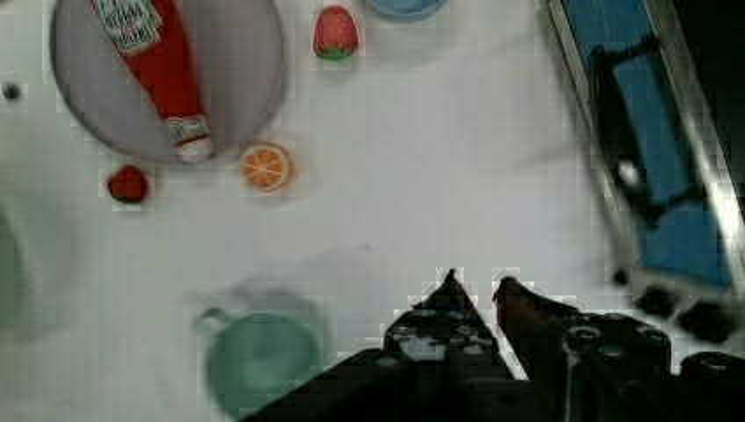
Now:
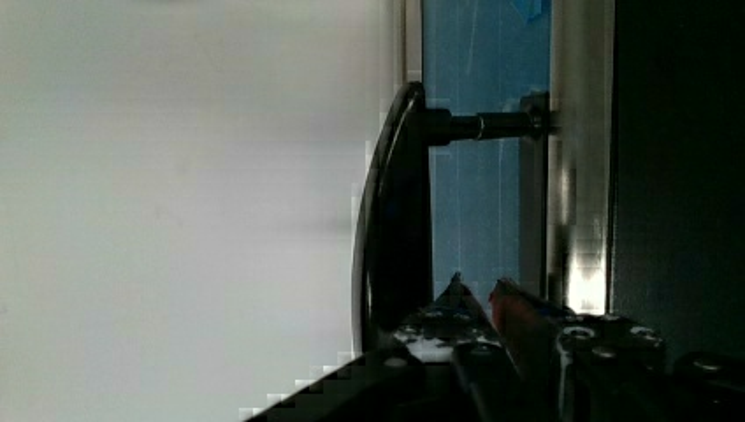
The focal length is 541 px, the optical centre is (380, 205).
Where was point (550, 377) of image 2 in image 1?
on the gripper
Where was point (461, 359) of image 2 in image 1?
on the gripper
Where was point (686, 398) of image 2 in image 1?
on the gripper
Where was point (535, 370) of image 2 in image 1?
on the gripper
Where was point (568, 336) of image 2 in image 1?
on the gripper
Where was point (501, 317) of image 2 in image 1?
on the gripper
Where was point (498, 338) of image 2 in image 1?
on the gripper
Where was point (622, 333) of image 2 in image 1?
on the gripper
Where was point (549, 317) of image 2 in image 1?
on the gripper
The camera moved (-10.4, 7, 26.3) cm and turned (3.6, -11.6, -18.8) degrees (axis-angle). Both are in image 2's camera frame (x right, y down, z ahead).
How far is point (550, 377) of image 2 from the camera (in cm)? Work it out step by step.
Match in image 1: it moves with the camera, so can't triangulate
Estimated depth ≈ 12.6 cm
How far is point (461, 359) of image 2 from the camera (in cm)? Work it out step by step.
Match in image 1: it moves with the camera, so can't triangulate
Estimated depth ≈ 10.8 cm
